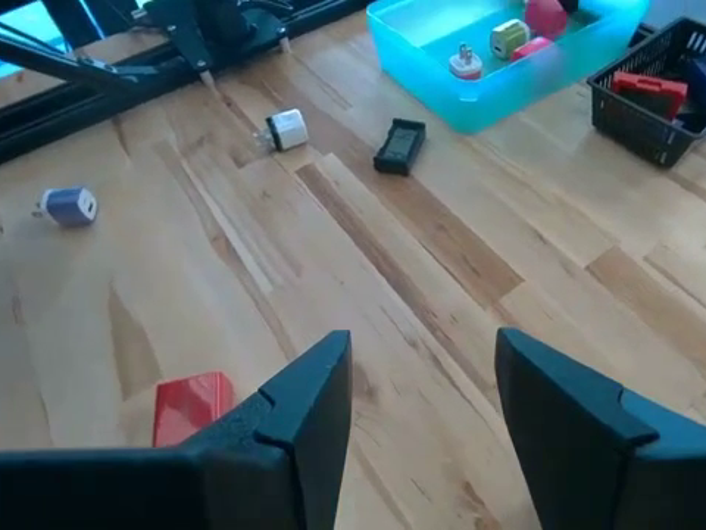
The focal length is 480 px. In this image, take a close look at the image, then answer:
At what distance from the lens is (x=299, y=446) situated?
63mm

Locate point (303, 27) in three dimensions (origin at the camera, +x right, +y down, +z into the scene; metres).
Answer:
(-0.063, -0.309, 0.622)

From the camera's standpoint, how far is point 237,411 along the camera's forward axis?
0.226ft

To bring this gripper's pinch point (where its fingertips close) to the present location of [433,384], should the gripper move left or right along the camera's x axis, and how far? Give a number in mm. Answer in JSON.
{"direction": "right", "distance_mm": 39}

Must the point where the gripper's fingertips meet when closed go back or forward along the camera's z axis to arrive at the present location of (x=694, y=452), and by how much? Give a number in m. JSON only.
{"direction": "back", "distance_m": 0.057}

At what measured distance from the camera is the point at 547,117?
18.83 inches

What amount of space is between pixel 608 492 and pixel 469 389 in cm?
27.8

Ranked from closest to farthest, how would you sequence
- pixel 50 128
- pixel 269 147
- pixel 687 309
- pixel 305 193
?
pixel 687 309 < pixel 305 193 < pixel 269 147 < pixel 50 128

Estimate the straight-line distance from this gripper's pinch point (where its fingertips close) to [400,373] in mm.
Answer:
242

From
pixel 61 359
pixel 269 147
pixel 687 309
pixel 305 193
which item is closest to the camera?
pixel 687 309

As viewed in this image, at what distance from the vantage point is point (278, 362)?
361 millimetres

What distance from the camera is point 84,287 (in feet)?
1.408

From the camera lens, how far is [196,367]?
0.369 m

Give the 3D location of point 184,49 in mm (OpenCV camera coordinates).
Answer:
(-203, -261, 589)

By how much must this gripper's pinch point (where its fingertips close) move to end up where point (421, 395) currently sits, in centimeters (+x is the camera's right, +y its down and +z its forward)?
(3.0, 7.3, 22.3)

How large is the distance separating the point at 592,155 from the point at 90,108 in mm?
545

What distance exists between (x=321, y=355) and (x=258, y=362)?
287 millimetres

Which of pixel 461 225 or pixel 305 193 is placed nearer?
pixel 461 225

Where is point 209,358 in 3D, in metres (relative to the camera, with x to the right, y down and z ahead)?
(-0.109, 0.072, 0.372)

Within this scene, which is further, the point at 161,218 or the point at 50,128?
the point at 50,128

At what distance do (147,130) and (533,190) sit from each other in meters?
0.420

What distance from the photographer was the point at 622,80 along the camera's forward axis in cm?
41.6

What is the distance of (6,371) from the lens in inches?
15.34

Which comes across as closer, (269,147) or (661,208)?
(661,208)

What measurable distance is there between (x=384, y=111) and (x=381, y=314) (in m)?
0.250

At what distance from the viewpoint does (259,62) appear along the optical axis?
597mm

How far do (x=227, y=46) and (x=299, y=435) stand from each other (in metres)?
0.619
